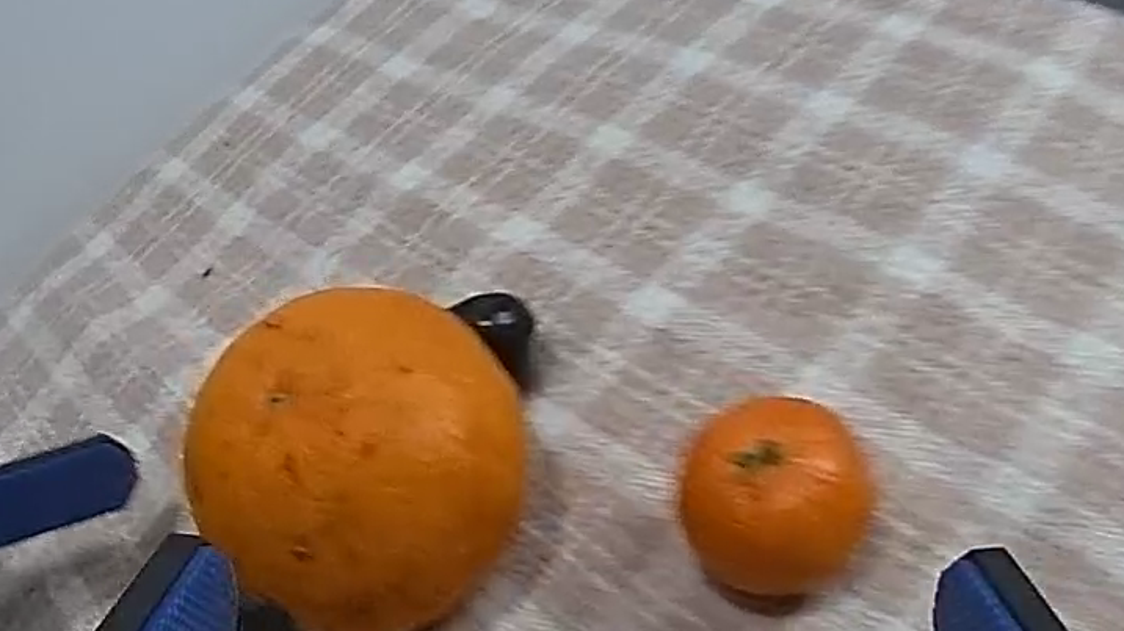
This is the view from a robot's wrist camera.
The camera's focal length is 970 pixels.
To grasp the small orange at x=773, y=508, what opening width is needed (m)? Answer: about 0.035 m
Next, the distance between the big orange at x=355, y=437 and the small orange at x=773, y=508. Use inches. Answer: about 2.9 in
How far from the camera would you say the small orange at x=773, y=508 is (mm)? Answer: about 161 mm
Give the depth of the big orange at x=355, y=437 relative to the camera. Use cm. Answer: about 16.8 cm
